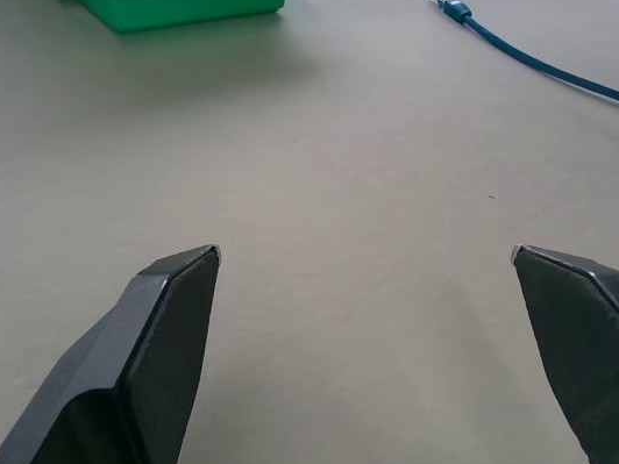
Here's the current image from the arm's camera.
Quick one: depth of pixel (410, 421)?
10.9 cm
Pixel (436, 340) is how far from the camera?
12.6 cm
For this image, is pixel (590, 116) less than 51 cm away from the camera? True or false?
True
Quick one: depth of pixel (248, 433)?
10.1 cm
